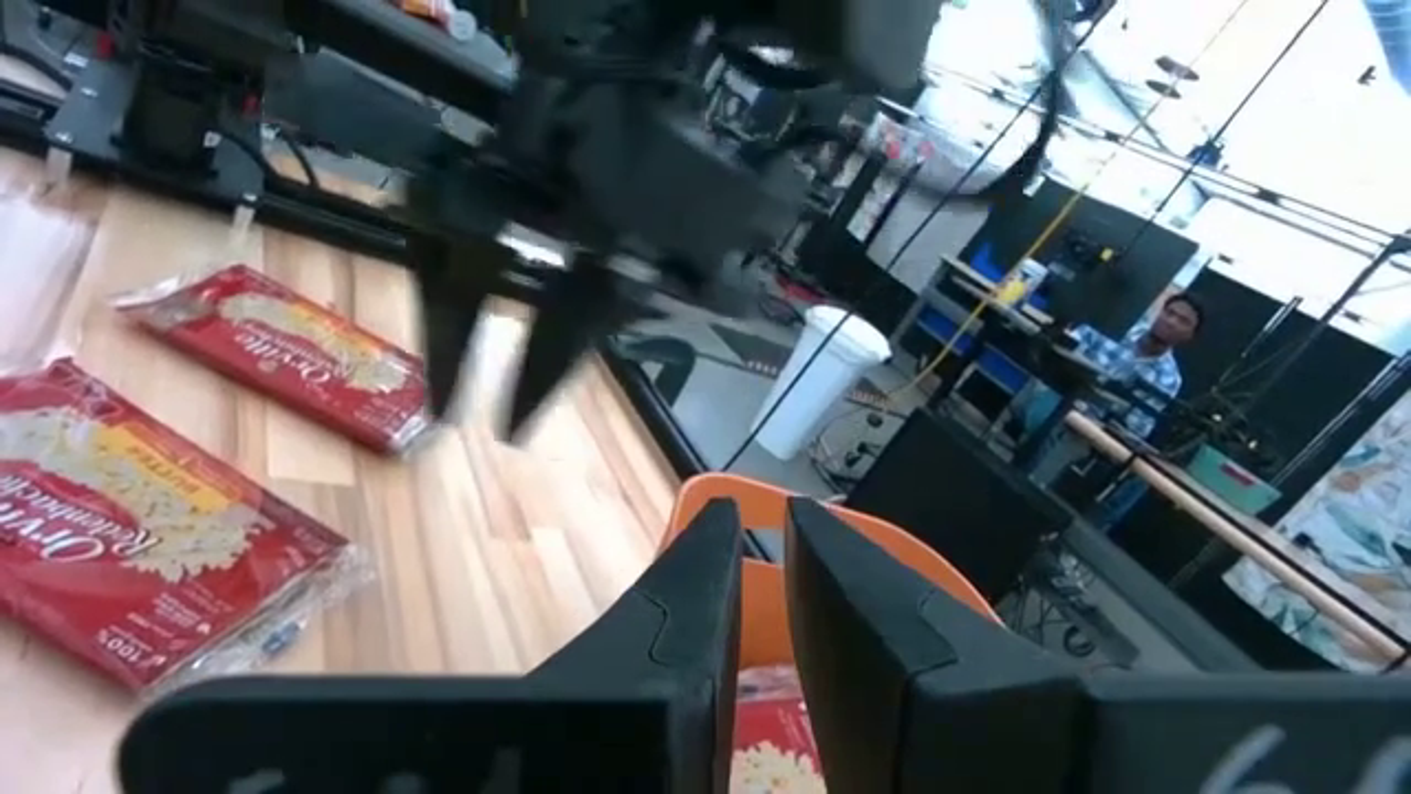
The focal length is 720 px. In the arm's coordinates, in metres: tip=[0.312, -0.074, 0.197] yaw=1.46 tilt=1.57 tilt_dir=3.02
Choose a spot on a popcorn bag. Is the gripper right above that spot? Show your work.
Popcorn bag: pixel (168, 572)
Spot straight below the gripper: below the picture
Offset right in the picture ≈ -0.140 m
Offset up in the picture ≈ 0.141 m
Picture right, in the arm's axes = (cos(yaw), sin(yaw)) = (cos(1.46), sin(1.46)) = (0.111, 0.994)
Picture up, in the arm's axes = (-sin(yaw), cos(yaw)) = (-0.994, 0.111)
Move = offset right × picture right + offset up × picture up = -0.140 × (0.111, 0.994) + 0.141 × (-0.994, 0.111) = (-0.156, -0.124) m
Goal = tip + move = (0.312, -0.074) + (-0.156, -0.124) = (0.156, -0.198) m
Length of the move = √((-0.156)² + (-0.124)²) = 0.199 m
Lined up (within 0.02 m)? 0.199 ≥ 0.02, so no
